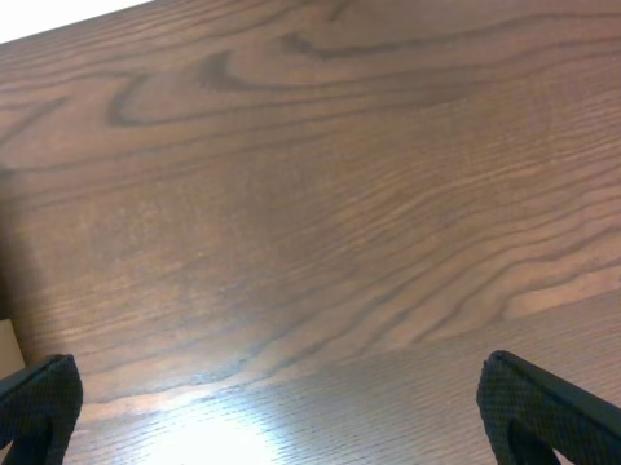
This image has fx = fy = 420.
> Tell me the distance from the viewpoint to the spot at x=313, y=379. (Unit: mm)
~350 millimetres
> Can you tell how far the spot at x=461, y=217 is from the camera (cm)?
~36.3 centimetres
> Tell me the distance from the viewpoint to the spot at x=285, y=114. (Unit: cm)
~36.0 centimetres
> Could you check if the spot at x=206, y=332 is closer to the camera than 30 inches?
Yes
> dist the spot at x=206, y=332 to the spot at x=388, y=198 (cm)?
~19.1 centimetres
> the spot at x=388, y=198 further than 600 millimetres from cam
No
